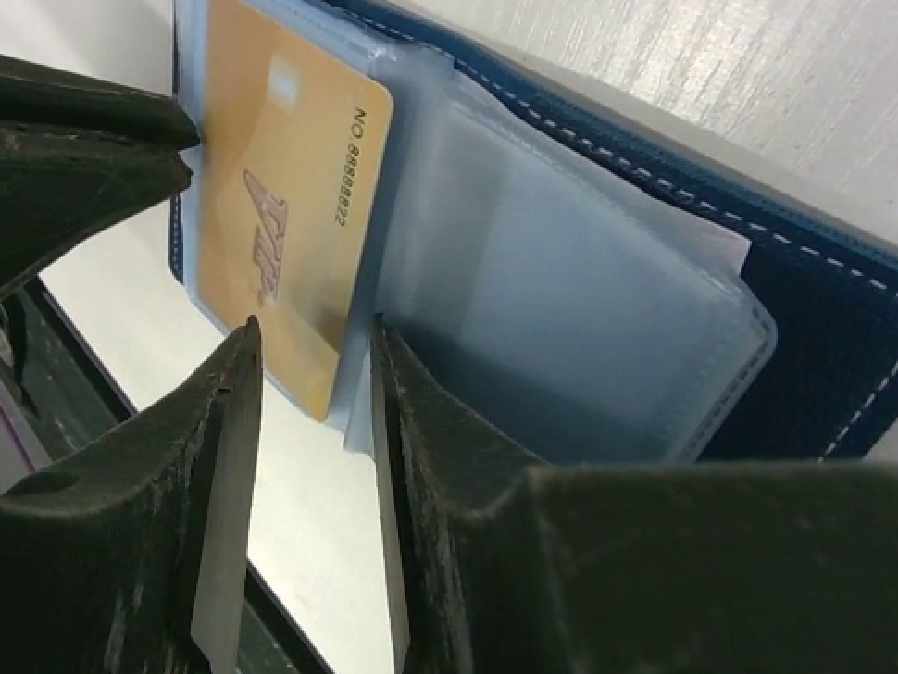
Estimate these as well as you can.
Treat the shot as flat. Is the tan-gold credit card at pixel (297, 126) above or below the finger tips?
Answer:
The tan-gold credit card at pixel (297, 126) appears above the finger tips in the shot.
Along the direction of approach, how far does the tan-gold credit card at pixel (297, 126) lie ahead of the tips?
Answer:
Still 0.028 meters.
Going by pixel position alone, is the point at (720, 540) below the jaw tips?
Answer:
Yep.
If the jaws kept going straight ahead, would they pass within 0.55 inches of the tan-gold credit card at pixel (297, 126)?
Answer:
Nope
